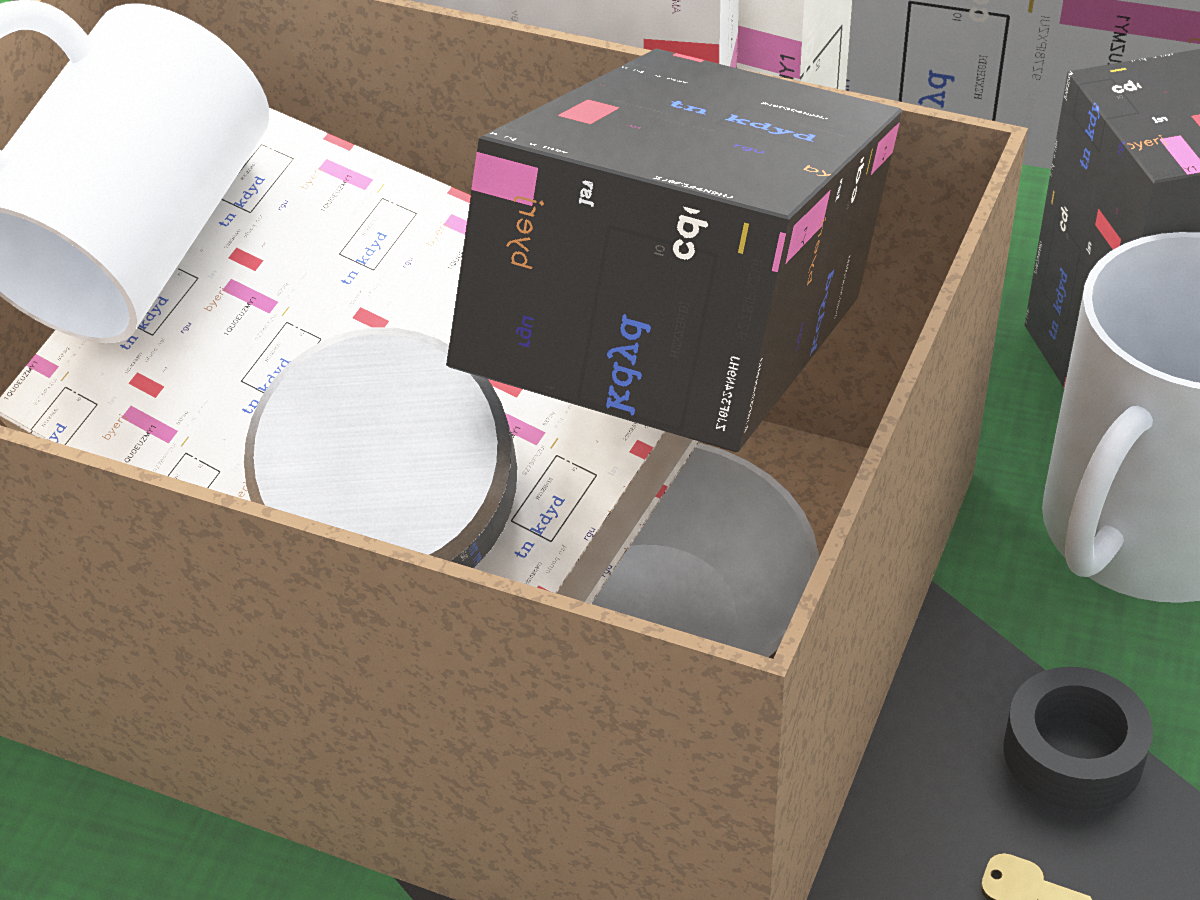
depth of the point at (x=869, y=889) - 25 inches
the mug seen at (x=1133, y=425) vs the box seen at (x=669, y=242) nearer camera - The box
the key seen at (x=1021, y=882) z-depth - 25 inches
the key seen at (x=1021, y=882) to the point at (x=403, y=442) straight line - 10 inches
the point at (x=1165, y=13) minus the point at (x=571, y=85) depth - 17 inches
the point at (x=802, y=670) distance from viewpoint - 20 inches
